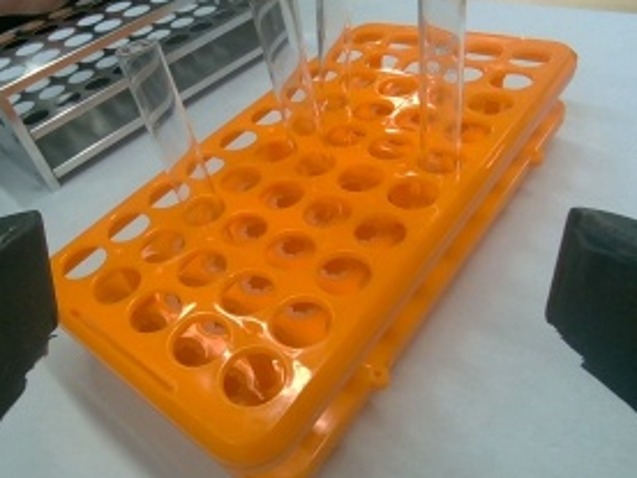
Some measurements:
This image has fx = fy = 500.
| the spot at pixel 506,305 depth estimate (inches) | 8.2 |
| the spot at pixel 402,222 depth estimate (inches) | 7.0 |
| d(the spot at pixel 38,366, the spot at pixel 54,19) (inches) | 9.9 |
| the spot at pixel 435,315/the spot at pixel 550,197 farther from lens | spot at pixel 550,197 |
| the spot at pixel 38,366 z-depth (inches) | 8.3 |
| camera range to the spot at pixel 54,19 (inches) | 13.1 |
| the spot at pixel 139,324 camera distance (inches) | 6.4 |
